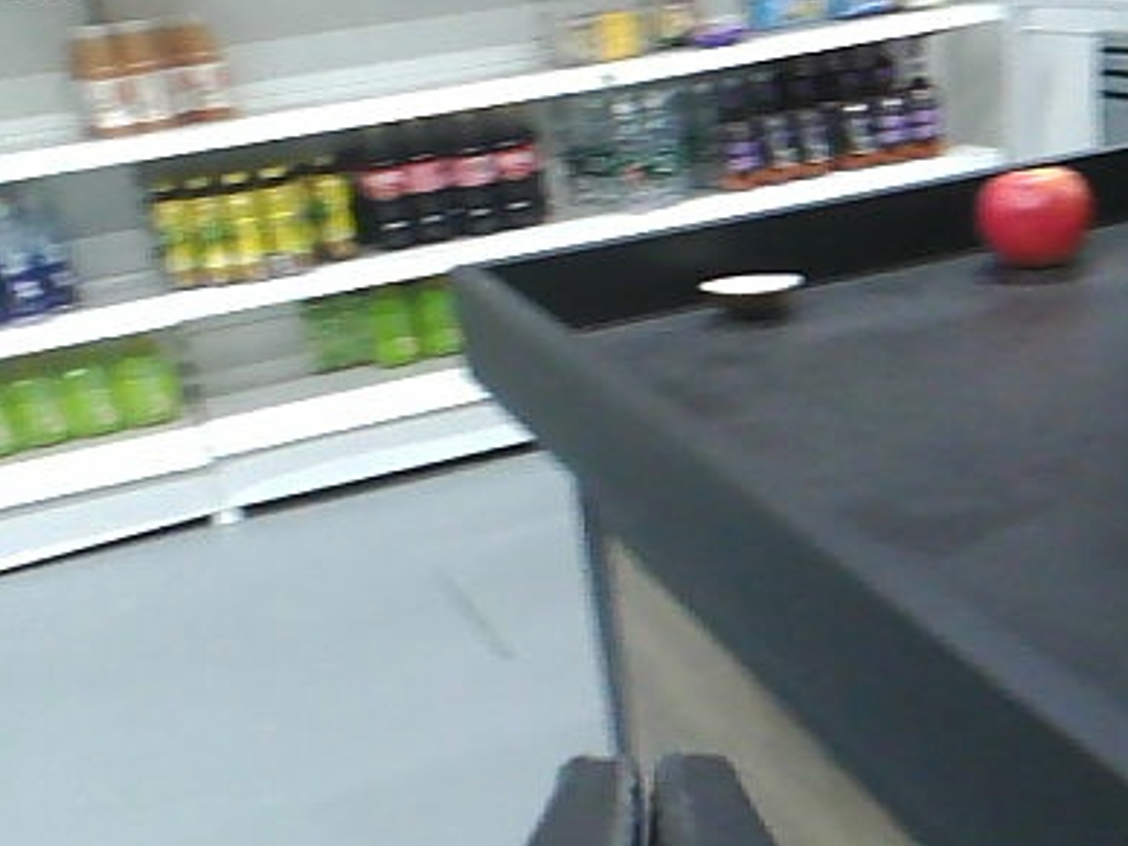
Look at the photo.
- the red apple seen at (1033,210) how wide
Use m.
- 0.10 m
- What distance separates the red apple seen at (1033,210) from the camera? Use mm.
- 1282 mm
